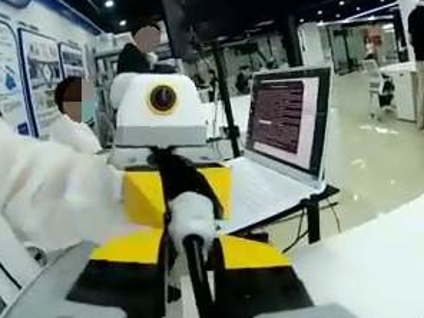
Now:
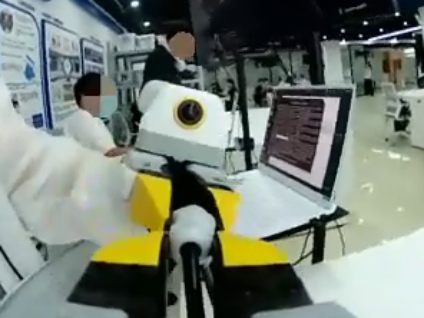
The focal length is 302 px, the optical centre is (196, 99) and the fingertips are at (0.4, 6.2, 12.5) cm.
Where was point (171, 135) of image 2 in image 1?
[148, 124]
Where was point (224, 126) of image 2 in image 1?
[205, 114]
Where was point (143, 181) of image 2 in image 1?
[132, 178]
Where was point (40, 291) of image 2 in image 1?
[39, 292]
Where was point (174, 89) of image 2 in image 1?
[144, 78]
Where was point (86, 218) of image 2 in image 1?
[82, 219]
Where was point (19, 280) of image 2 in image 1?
[18, 289]
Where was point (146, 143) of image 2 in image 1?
[127, 138]
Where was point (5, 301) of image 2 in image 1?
[5, 312]
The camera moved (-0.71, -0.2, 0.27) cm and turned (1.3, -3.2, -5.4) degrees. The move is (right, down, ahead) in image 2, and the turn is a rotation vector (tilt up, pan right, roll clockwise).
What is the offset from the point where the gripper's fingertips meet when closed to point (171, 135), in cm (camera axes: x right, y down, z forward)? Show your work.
Match in image 1: (148, 124)
Lens distortion: small
With the camera's turn undone = (148, 124) rotated by (-1.3, 3.2, 5.4) degrees = (163, 127)
Disparity in x = 163 - 171 = -8 px, too small to triangulate
Depth by eye ≈ 25.9 cm
Right of the camera = (x - centre x) * depth / focal length = (171 - 196) * 25.9 / 302 = -2.1 cm
Down from the camera = (y - centre y) * depth / focal length = (135 - 99) * 25.9 / 302 = 3.1 cm
From the fingertips = (right, down, depth) - fingertips = (-2.1, 3.1, 25.9) - (0.4, 6.2, 12.5) = (-2.5, -3.1, 13.4) cm
Between the fingers? no
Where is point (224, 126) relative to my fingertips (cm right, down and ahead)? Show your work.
Match in image 1: (205, 114)
Lens distortion: small
With the camera's turn undone = (205, 114) rotated by (-1.3, 3.2, 5.4) degrees = (220, 123)
Disparity in x = 220 - 224 = -4 px, too small to triangulate
Depth by eye ≈ 26.6 cm
Right of the camera = (x - centre x) * depth / focal length = (224 - 196) * 26.6 / 302 = 2.5 cm
Down from the camera = (y - centre y) * depth / focal length = (126 - 99) * 26.6 / 302 = 2.4 cm
From the fingertips = (right, down, depth) - fingertips = (2.5, 2.4, 26.6) - (0.4, 6.2, 12.5) = (2.1, -3.8, 14.1) cm
Between the fingers? no
